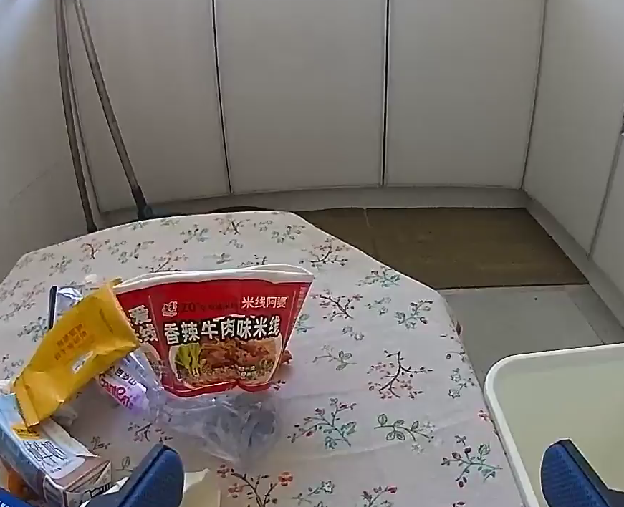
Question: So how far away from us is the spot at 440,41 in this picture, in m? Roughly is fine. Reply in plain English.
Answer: The spot at 440,41 sits 0.96 meters from the camera.

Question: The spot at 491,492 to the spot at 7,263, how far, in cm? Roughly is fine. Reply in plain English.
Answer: The real-world distance between the spot at 491,492 and the spot at 7,263 is approximately 90 centimeters.

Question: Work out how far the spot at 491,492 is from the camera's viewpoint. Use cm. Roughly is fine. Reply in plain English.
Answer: Measured from the camera, the spot at 491,492 is 24 centimeters away.

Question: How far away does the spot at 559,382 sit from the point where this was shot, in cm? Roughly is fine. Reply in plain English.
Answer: The distance between the lens and the spot at 559,382 is 35 centimeters.

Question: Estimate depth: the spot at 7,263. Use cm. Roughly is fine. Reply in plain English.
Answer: From the lens, the spot at 7,263 is about 74 centimeters away.

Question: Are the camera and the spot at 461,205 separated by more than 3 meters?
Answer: Nope

